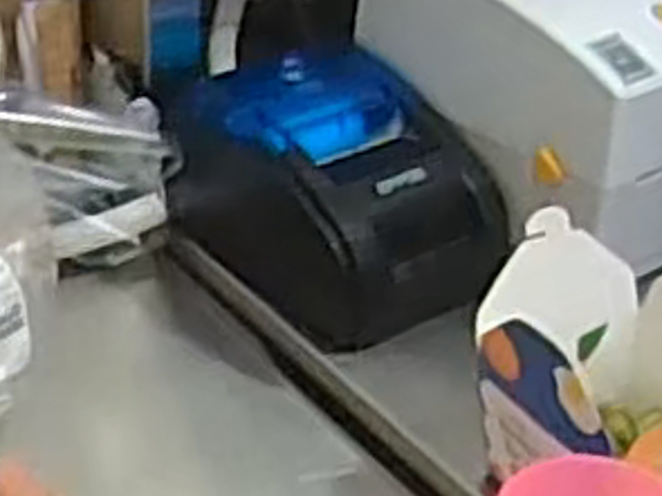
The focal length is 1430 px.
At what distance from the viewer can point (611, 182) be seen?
31.07 inches

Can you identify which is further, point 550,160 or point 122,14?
point 122,14

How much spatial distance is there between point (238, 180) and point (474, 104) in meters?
0.144

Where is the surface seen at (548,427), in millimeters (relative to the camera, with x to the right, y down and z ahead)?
(96, 79, 631)

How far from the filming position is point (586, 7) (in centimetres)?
81.4

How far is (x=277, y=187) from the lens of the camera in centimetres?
80.0

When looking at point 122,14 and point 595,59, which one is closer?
point 595,59

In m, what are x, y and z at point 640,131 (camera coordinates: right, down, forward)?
(0.170, -0.064, 0.783)

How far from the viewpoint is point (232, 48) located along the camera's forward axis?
106.3cm

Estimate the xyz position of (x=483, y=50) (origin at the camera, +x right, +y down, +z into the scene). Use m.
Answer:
(0.087, -0.112, 0.816)

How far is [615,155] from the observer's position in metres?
0.781

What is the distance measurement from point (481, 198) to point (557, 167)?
0.161ft

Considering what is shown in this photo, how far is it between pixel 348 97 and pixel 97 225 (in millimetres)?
170

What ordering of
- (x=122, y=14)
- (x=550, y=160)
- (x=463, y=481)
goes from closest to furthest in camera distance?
(x=463, y=481) < (x=550, y=160) < (x=122, y=14)

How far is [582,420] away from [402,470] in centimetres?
16.6

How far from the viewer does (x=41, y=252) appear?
0.746 metres

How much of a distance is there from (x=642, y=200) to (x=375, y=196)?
6.16 inches

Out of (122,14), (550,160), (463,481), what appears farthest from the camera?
(122,14)

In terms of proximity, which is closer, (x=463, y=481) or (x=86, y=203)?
(x=463, y=481)

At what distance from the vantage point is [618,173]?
0.788 m

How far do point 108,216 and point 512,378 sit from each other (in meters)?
0.326

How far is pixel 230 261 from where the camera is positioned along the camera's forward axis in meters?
0.845

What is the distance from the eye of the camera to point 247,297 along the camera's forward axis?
84.2cm
